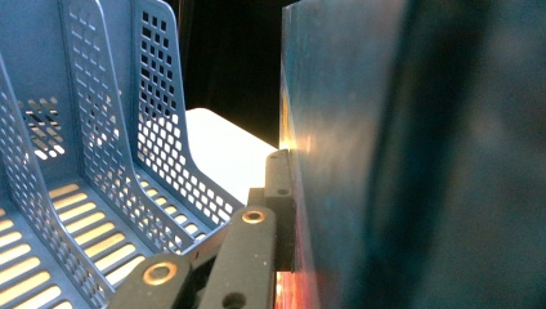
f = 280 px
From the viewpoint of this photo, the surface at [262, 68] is 58.8 inches away.
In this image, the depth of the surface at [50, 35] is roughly 12.0 inches.
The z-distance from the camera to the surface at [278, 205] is 3.7 inches.
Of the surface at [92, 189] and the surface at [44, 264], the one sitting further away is the surface at [92, 189].
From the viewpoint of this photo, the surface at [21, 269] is 11.7 inches away.
